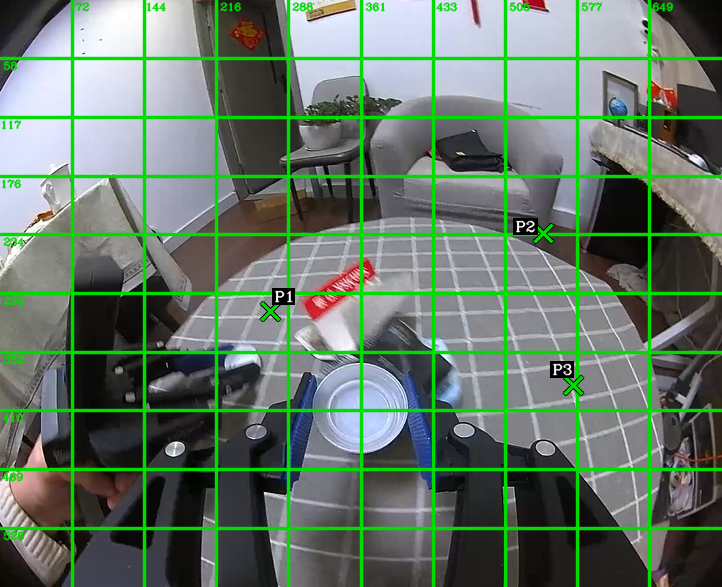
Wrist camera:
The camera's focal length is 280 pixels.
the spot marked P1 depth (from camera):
27.6 centimetres
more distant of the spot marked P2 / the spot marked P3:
the spot marked P2
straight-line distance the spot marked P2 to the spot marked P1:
105.7 centimetres
